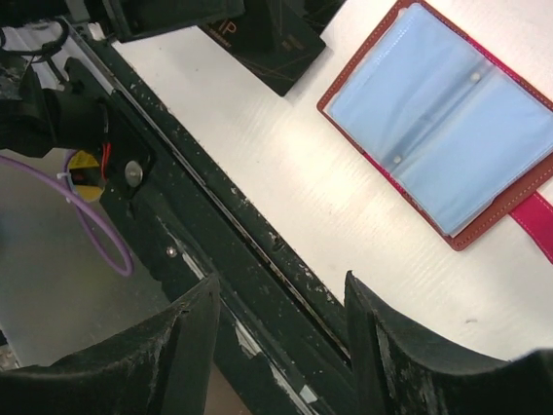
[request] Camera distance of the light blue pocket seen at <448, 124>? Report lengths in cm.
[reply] 25.4 cm
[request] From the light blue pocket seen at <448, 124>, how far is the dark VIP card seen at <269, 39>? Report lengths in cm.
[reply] 14.7 cm
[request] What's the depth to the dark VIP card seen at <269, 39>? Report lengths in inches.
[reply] 11.3 in
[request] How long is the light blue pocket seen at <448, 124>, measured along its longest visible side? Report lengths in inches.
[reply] 5.3 in
